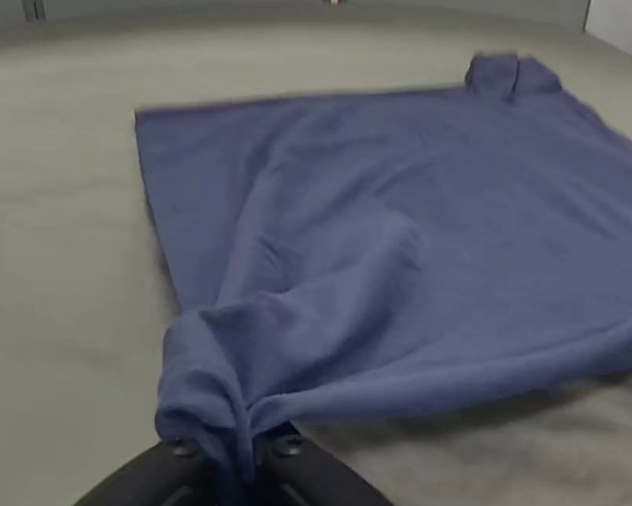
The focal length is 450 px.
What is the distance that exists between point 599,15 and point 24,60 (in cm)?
245.9

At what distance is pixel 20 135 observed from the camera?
15.80 inches

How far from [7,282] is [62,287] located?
0.046m

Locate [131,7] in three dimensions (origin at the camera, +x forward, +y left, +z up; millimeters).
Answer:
(1208, 569, 797)

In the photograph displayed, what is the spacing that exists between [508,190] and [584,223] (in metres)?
0.073

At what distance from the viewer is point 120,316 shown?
10.21 inches

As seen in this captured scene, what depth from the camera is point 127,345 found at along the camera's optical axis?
0.246m

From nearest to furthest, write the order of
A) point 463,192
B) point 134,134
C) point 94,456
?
point 94,456, point 463,192, point 134,134

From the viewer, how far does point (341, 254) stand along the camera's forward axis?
28.0 centimetres

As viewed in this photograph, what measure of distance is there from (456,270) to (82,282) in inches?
9.91

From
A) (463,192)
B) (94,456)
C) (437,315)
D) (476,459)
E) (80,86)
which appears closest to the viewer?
(94,456)

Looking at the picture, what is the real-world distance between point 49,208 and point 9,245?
5.0cm

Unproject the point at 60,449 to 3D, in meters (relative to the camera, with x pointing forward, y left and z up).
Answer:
(0.193, 0.128, -0.106)

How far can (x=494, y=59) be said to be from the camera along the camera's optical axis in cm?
57.4

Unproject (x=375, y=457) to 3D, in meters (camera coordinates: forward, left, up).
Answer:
(0.218, -0.033, -0.105)

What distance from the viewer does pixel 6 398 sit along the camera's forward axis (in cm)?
20.4

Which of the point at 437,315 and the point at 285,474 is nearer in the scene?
the point at 285,474

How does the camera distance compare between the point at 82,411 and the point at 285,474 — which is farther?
the point at 82,411

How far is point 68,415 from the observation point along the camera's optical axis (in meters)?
0.207

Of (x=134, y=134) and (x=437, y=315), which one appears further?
(x=134, y=134)

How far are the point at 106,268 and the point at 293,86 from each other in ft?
1.147

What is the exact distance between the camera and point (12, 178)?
34.7 centimetres

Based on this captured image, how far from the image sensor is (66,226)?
0.310 m
